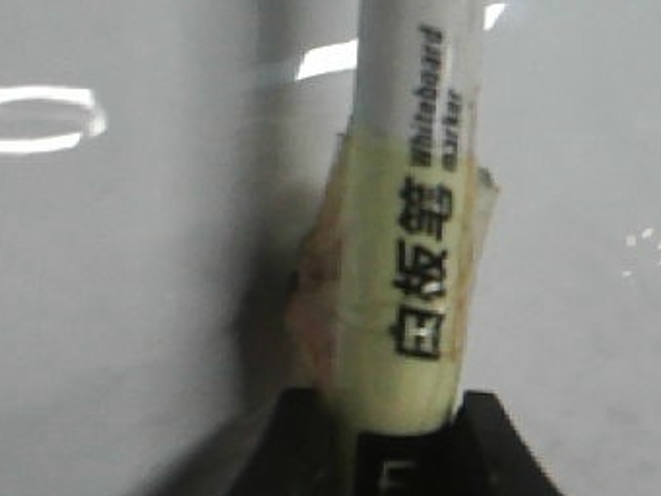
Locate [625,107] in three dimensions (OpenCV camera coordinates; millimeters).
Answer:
(50, -24, 159)

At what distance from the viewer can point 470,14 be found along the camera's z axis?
9.4 cm

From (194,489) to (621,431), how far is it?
82 mm

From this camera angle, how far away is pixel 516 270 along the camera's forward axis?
151 millimetres

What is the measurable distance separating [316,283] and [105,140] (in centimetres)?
3.0

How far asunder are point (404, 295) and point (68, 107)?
0.045 m

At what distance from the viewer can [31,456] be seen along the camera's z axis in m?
0.117

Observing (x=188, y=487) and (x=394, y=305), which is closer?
(x=394, y=305)

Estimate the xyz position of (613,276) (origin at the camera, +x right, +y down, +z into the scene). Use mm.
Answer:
(49, 5, 164)

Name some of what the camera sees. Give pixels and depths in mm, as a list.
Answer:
- marker (419,95): 95 mm
- barrel (411,260): 98 mm

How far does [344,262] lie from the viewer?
0.338 ft

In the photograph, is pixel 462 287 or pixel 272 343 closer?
pixel 462 287

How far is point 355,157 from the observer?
10.0 cm

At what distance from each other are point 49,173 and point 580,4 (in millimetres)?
87

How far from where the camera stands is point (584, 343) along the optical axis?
163 millimetres

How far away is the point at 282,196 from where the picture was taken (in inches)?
5.06

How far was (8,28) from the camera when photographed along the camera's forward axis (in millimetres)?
106

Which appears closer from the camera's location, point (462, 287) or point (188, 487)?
point (462, 287)
